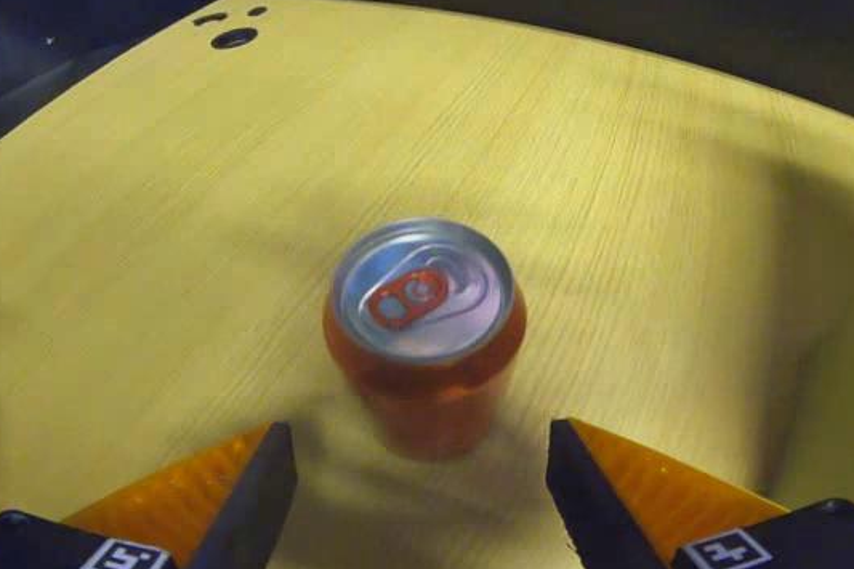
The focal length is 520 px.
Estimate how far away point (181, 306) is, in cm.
27.2
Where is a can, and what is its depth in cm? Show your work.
Pixel: (422, 297)
Endpoints: (327, 301), (508, 367)
Span in the image = √((508 - 327)² + (367 - 301)²) = 193 px
Physical span ≈ 5.4 cm
Distance from the camera = focal length × physical span / span in the image = 520 × 5.4 / 193 = 14.5 cm
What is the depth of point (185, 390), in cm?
23.2
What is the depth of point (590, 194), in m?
0.313
